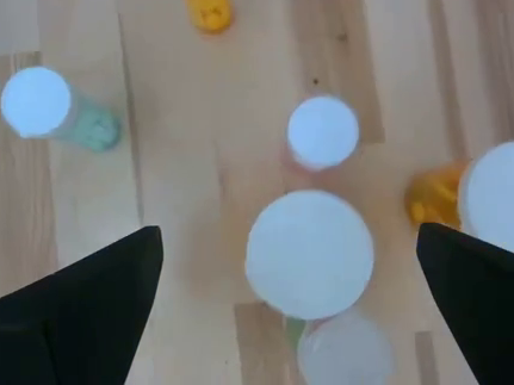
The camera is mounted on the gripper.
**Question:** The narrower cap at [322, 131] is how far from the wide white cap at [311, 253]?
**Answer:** 4.4 cm

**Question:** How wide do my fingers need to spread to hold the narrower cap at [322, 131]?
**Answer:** 2.6 cm

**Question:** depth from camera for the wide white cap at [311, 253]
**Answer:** 13.4 cm

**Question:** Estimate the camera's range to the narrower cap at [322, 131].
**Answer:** 14.2 cm

